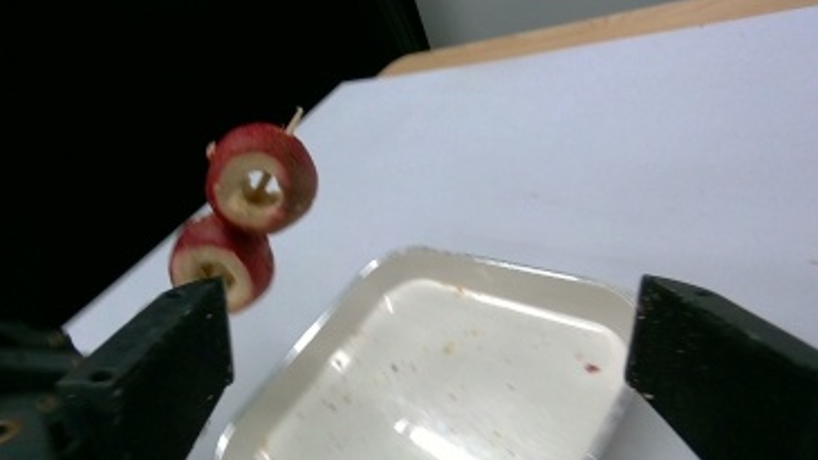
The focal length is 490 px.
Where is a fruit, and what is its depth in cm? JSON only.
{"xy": [218, 250], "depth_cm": 14.4}
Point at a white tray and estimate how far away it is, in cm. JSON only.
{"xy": [429, 420], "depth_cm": 19.9}
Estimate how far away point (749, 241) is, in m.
0.190
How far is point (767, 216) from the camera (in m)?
0.194
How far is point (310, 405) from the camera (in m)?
0.238
